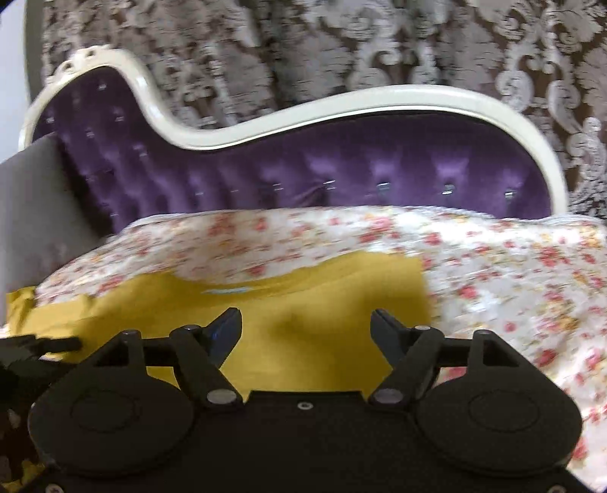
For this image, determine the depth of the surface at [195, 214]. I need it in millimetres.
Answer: approx. 545 mm
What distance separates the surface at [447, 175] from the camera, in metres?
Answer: approx. 0.360 m
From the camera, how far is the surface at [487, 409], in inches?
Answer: approx. 1.7 in
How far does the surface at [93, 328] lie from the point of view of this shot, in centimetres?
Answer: approx. 27.4 cm
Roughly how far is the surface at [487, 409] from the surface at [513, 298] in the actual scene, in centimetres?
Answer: approx. 25.7 cm
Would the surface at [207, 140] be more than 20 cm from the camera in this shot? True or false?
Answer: true
